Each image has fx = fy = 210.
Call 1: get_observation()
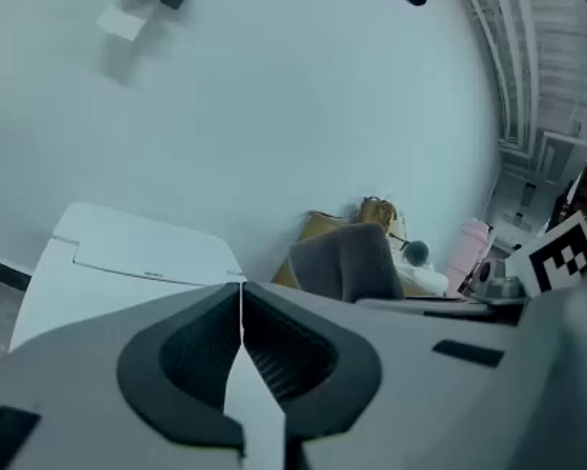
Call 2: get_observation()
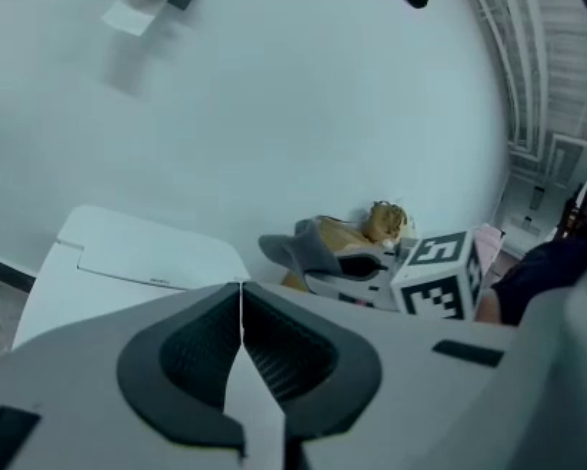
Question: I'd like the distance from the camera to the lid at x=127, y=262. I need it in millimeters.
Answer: 301 mm

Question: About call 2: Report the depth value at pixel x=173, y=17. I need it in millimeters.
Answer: 296 mm

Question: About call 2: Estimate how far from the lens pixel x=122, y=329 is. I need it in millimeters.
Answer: 59 mm

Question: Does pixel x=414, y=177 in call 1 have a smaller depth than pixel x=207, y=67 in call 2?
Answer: no

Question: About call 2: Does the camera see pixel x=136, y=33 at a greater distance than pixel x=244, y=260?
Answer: no

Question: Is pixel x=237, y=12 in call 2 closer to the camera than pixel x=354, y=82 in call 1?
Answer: yes

